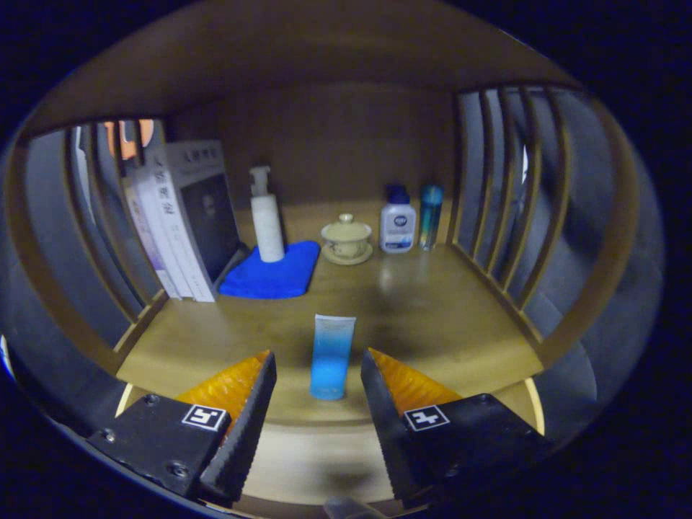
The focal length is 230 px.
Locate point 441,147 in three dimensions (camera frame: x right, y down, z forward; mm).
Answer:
(180, -233, 350)

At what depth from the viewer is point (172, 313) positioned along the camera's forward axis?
277 millimetres

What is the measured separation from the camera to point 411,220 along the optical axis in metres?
0.394

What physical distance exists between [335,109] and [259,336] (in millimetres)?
410

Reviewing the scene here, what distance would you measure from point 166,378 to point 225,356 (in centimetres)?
8.9

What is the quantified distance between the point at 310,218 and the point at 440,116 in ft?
1.114

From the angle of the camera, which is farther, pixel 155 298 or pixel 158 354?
pixel 155 298

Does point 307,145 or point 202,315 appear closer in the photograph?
point 202,315

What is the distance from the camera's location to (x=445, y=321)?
270 millimetres

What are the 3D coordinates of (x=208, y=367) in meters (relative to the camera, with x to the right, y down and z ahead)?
(-0.152, 0.140, 0.200)

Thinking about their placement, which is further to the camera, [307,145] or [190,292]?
[307,145]

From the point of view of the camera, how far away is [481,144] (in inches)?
10.99

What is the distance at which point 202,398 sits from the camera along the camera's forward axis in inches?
2.82

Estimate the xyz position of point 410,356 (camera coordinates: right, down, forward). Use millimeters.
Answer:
(72, 119, 224)

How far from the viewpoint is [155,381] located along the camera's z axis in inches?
6.31

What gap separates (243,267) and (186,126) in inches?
13.34

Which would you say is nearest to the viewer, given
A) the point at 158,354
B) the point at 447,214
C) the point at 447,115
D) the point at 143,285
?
the point at 158,354

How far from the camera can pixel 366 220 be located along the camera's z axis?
425 millimetres

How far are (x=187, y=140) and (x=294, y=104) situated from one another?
0.214 m

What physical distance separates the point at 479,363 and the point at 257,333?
0.875 feet

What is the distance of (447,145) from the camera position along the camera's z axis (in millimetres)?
347

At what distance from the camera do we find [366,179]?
383 millimetres

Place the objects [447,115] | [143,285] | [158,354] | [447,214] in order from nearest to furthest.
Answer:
[158,354] < [143,285] < [447,115] < [447,214]
